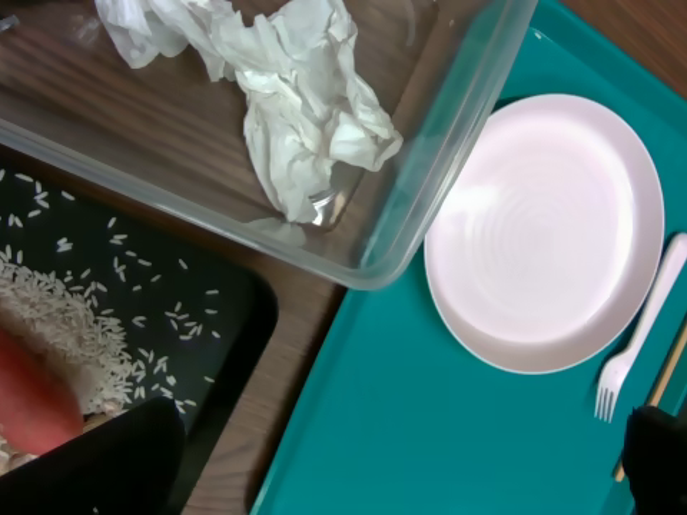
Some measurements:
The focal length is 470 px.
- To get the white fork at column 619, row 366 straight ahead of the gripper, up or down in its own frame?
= down
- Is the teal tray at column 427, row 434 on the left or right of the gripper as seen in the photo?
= right
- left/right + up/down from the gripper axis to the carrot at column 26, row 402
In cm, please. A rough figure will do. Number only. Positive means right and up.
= (-19, -9)
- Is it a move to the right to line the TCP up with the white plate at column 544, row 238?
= Yes
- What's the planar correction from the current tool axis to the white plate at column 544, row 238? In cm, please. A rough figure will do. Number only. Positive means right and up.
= (10, -6)
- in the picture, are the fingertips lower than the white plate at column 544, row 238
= Yes
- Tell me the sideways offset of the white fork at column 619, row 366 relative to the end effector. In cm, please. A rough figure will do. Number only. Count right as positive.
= 17
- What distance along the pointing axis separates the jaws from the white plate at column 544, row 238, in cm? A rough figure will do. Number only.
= 23
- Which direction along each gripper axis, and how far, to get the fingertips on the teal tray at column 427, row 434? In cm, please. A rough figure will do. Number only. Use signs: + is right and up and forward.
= (2, -18, 17)
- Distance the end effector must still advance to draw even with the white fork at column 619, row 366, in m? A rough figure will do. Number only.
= 0.22
